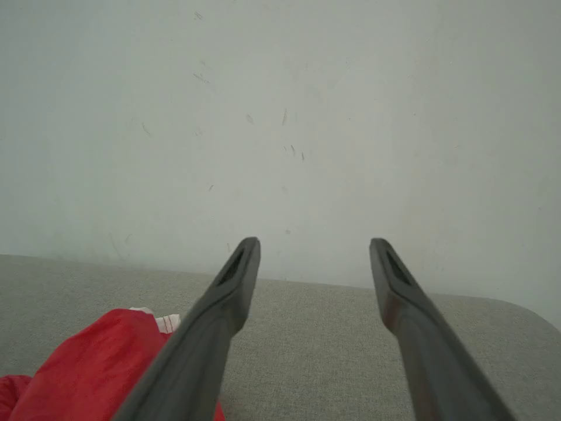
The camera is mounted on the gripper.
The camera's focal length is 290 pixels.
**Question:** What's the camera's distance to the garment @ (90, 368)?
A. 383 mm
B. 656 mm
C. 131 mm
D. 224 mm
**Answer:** D

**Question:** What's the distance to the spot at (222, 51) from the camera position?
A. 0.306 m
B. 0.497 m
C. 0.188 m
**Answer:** B

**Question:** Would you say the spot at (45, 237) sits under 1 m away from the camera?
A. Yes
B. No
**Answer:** A

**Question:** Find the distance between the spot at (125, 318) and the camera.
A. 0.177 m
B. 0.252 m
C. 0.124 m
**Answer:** B

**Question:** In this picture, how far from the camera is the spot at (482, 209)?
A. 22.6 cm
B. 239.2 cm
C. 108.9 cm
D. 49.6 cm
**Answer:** D

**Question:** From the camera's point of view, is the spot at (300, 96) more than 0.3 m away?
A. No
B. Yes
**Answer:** B

